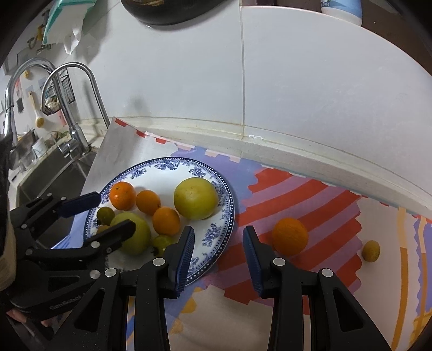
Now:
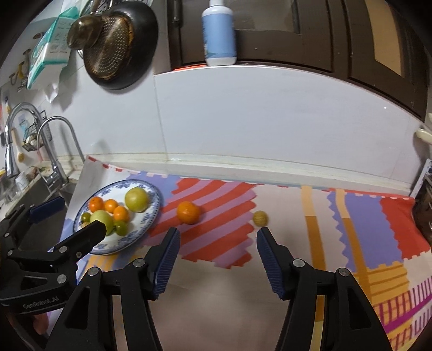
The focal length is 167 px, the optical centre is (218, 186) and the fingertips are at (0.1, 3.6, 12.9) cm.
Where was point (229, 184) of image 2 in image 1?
[331, 189]
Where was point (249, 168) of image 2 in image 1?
[358, 172]
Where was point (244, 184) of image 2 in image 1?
[348, 192]
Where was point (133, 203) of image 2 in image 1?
[192, 207]
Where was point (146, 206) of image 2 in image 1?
[212, 212]
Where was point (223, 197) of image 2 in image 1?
[324, 209]
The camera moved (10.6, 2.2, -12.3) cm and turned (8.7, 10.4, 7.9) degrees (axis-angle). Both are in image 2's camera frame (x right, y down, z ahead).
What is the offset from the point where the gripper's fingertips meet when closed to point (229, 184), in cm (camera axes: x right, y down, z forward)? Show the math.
Match in image 1: (331, 189)
Lens distortion: too large to triangulate
Depth ≈ 35.5 cm
Right of the camera ≈ 2.5 cm
Down from the camera ≈ -0.4 cm
From the fingertips = (right, down, depth) - fingertips = (2.5, -0.4, 35.5) - (0.1, 3.6, 12.9) = (2.4, -4.0, 22.6) cm
Between the fingers? no
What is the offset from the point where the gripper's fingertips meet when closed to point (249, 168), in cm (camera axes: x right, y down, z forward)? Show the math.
Match in image 1: (358, 172)
Lens distortion: too large to triangulate
Depth ≈ 34.1 cm
Right of the camera ≈ 6.5 cm
Down from the camera ≈ -3.7 cm
From the fingertips = (right, down, depth) - fingertips = (6.5, -3.7, 34.1) - (0.1, 3.6, 12.9) = (6.4, -7.3, 21.2) cm
Between the fingers? no
